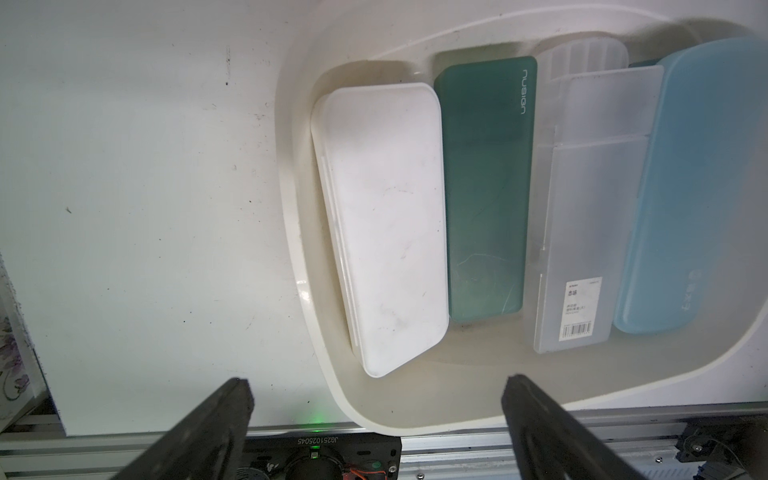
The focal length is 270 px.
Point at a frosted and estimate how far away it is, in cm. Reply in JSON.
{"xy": [591, 233], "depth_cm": 21.5}
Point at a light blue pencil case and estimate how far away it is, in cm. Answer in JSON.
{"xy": [699, 187], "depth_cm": 20.9}
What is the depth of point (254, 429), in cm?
29.6
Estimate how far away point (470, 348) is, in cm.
26.5
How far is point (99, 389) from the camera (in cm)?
26.0
